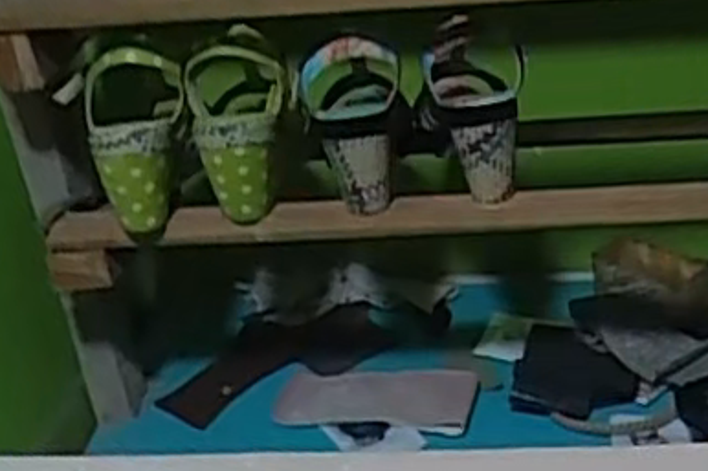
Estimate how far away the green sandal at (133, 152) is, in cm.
87.4
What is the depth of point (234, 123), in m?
0.845
